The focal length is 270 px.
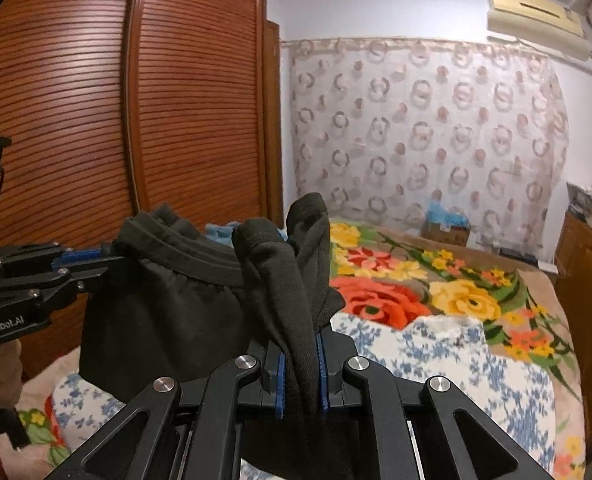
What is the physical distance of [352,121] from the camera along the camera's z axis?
6.347 feet

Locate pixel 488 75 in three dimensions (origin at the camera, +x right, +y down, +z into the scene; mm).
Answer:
(1352, -1173, 1230)

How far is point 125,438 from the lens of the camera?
4.4 centimetres

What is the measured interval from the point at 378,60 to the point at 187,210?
5.769ft

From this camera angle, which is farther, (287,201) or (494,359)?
(287,201)

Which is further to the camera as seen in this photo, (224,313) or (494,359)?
(494,359)

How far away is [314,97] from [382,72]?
0.620 meters

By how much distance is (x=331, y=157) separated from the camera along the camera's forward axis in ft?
7.020

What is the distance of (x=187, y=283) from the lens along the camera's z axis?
0.525 ft

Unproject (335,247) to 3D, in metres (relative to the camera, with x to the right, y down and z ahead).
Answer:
(0.193, 0.038, 1.288)

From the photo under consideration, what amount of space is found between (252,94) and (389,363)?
127.7 cm

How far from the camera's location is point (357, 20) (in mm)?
1558

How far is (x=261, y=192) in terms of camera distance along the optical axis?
4.623 feet

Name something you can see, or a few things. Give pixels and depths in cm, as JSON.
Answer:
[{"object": "wooden wardrobe", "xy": [134, 108], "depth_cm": 69.0}, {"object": "bright floral blanket", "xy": [414, 284], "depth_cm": 98.9}, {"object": "pants", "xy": [168, 314], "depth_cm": 15.0}]

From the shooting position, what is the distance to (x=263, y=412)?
0.221 feet

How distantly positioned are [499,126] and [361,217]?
4.510 ft

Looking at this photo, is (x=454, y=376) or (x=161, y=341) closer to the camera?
(x=161, y=341)

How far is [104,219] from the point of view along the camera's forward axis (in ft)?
2.398
